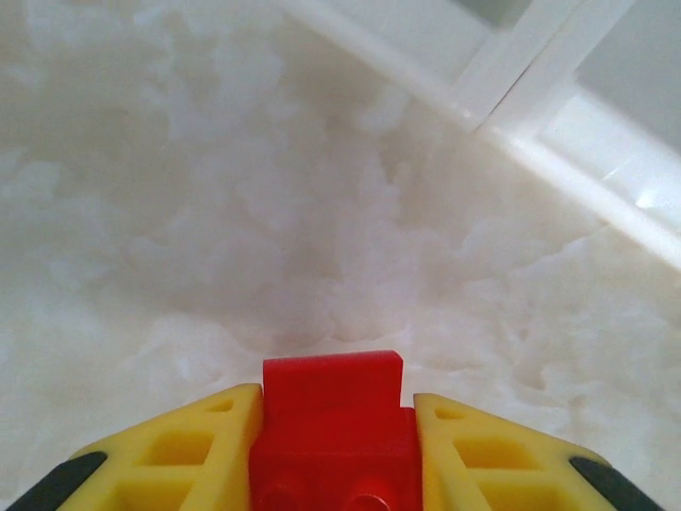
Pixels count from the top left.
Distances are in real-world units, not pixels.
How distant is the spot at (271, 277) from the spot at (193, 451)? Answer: Roughly 8.9 centimeters.
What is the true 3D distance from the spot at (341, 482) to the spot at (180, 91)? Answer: Estimated: 14.6 centimeters.
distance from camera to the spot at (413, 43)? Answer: Depth: 13.2 centimeters.
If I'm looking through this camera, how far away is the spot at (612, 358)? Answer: Somewhere near 17.1 centimeters.
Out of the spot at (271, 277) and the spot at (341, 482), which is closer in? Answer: That's the spot at (341, 482).
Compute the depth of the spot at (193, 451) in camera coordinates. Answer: 7.2 centimeters from the camera.
